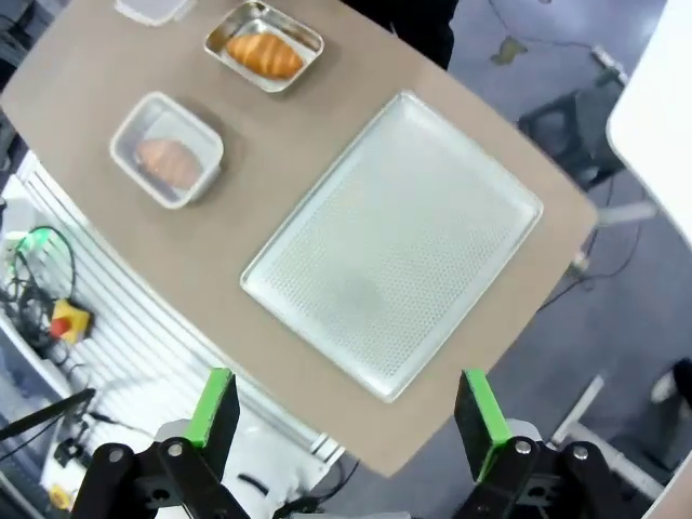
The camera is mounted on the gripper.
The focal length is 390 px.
Q1. Which would hide a smaller part of the camera image when carried close to the lens, the perforated metal tray at 395,243 or the bread at 265,53?
A1. the bread

Q2. If the arm's fingers were set just wide enough for the perforated metal tray at 395,243, would they be too wide for the bread at 265,53?
A2. yes

